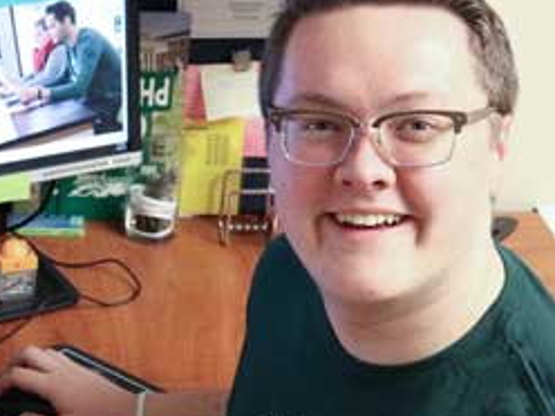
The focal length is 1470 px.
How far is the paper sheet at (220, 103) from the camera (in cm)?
196.2
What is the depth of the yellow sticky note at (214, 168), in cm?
197.3
